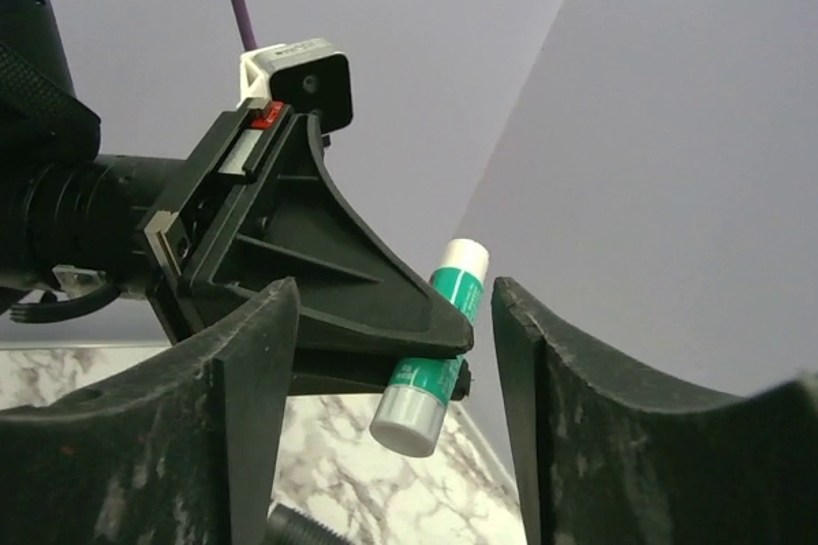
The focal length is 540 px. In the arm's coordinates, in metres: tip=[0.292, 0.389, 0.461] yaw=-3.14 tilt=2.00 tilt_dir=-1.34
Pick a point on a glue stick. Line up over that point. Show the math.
Glue stick: at (413, 409)
Where the gripper would land: (367, 343)
Error right in the picture ~ 0.018 m
Error up in the picture ~ -0.012 m
Picture right, in the arm's axes = (cos(yaw), sin(yaw)) = (cos(-3.14), sin(-3.14)) = (-1.000, -0.002)
Picture up, in the arm's axes = (-sin(yaw), cos(yaw)) = (0.002, -1.000)
Move = error right * picture right + error up * picture up = 0.018 * (-1.000, -0.002) + (-0.012) * (0.002, -1.000) = (-0.018, 0.012) m
New position = tip + move = (0.292, 0.389) + (-0.018, 0.012) = (0.274, 0.401) m
Length of the move = sqrt((-0.018)**2 + 0.012**2) = 0.022 m
Lined up to begin with (within 0.02 m)? 0.022 >= 0.02, so no
